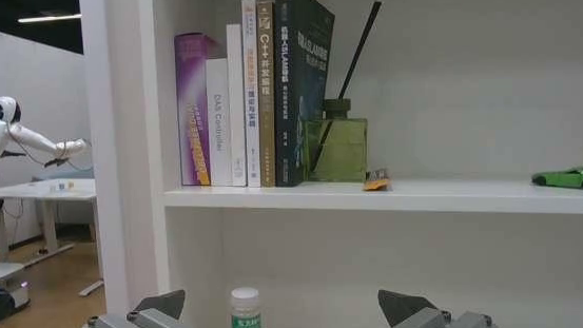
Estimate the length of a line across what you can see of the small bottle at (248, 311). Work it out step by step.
Physical span ≈ 3.9 cm
Edge pixels: (231, 311), (259, 311)
Span in pixels = 259 − 231 = 28 px
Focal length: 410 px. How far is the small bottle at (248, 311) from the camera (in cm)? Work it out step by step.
Depth = focal length × physical span / span in pixels = 410 × 3.9 / 28 = 57.1 cm
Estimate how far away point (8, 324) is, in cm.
255.1
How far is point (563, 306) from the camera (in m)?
0.68
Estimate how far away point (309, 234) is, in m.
0.75
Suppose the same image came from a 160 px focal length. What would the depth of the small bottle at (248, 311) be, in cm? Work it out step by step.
Depth = focal length × physical span / span in pixels = 160 × 3.9 / 28 = 22.3 cm
